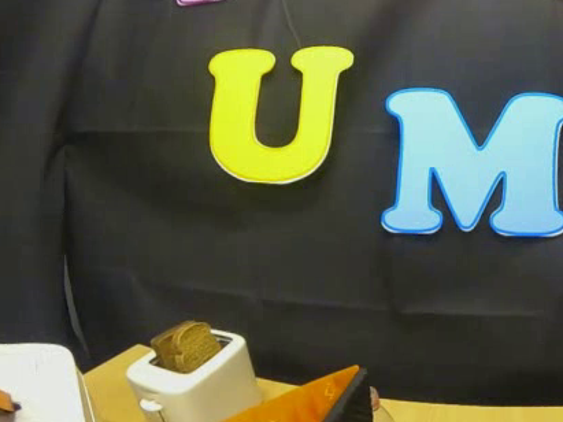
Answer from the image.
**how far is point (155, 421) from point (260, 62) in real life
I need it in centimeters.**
78.9 cm

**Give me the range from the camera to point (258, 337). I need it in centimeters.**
93.9 cm

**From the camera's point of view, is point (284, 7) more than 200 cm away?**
No

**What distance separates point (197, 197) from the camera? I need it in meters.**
0.979 m

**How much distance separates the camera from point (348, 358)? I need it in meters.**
0.854 m

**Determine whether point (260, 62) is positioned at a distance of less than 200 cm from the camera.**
Yes

